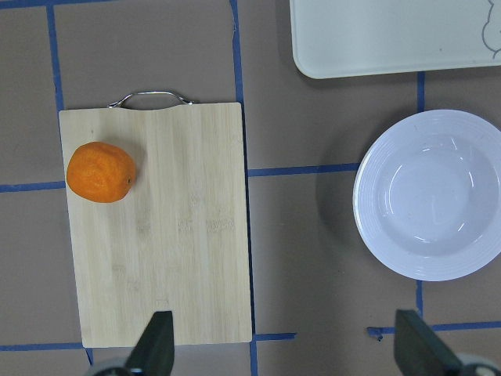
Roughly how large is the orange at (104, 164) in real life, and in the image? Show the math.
Real size: about 7.2 cm
Endpoints: (92, 201), (111, 144)
Size in the image = sqrt((111 - 92)^2 + (201 - 144)^2) = 60 px
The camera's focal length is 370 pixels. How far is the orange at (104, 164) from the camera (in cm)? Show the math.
Depth = focal length * real size / size in the image = 370 * 7.2 / 60 = 44.4 cm
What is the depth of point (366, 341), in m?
0.53
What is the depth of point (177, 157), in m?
0.48
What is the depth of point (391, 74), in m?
0.47
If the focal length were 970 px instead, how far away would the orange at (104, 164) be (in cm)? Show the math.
Depth = focal length * real size / size in the image = 970 * 7.2 / 60 = 116.4 cm
